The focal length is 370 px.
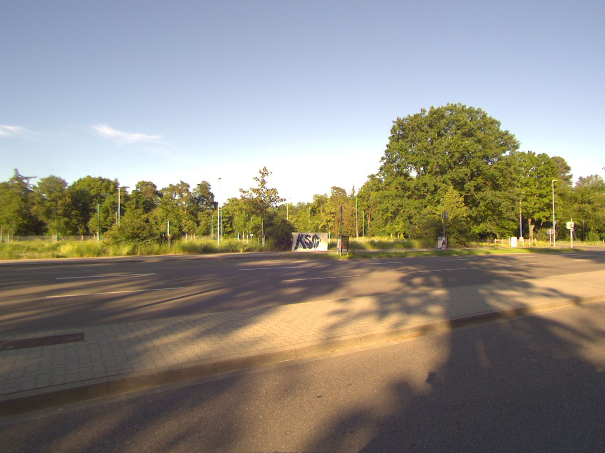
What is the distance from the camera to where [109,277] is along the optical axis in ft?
35.3

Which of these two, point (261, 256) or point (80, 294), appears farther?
point (261, 256)

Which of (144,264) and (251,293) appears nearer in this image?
(251,293)

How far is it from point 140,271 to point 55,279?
263 centimetres

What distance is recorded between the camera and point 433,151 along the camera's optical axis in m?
50.6

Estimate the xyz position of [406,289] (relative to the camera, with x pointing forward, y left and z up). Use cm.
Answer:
(853, -235, -137)

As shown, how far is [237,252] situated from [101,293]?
14.1 metres

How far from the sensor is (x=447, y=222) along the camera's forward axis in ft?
133

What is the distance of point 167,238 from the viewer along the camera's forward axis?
82.6 feet

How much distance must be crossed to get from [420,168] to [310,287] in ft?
172

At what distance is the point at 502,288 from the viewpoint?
28.9 ft

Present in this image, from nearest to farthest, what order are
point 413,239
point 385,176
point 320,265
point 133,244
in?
point 320,265 → point 133,244 → point 413,239 → point 385,176

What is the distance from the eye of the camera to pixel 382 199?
54037mm

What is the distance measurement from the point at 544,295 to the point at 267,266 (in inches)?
357

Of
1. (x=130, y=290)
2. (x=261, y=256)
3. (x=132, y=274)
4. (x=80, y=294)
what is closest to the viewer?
(x=80, y=294)

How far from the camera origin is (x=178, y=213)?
25342 mm

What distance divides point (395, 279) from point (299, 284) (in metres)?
3.14

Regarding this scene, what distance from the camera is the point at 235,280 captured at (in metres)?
10.4

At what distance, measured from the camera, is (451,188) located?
44.1 m

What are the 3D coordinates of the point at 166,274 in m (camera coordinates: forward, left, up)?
(11.76, 4.36, -1.47)

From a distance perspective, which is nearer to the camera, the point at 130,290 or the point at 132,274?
the point at 130,290

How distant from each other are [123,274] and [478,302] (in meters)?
9.84

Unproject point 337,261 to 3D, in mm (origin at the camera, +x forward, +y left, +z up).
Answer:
(16737, -1553, -1526)
